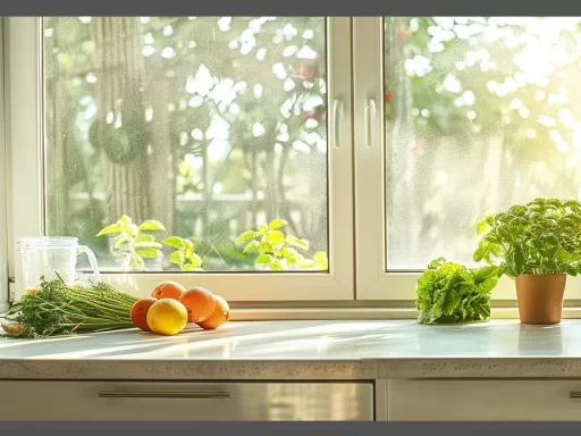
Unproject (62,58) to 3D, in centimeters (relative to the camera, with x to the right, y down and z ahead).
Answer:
(-58, -41, 256)

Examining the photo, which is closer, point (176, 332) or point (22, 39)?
point (176, 332)

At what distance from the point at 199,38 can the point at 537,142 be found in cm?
90

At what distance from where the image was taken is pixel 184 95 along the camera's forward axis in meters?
2.52

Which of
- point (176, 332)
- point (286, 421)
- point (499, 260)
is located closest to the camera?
point (286, 421)

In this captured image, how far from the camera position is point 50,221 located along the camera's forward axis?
2571 mm

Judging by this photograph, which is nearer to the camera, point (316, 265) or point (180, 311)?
point (180, 311)

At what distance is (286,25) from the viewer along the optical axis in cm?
248

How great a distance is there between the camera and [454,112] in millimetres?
2416

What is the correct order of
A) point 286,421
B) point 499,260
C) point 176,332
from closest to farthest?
point 286,421 → point 176,332 → point 499,260

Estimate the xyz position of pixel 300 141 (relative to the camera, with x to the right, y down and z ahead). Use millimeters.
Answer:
(25, -195, 2481)

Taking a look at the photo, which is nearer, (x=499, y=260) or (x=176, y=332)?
(x=176, y=332)

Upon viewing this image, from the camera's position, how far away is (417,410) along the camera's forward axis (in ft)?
5.63

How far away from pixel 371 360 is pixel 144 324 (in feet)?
2.02

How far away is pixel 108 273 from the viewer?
2.53 meters

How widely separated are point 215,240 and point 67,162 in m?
0.43

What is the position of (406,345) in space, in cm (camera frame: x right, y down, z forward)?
(22, 25, 186)

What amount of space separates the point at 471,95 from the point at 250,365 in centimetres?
102

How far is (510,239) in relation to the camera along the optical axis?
2.18 metres

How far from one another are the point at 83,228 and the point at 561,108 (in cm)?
125

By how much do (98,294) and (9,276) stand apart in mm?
451

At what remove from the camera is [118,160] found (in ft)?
8.36

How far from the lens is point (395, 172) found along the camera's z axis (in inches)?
96.0
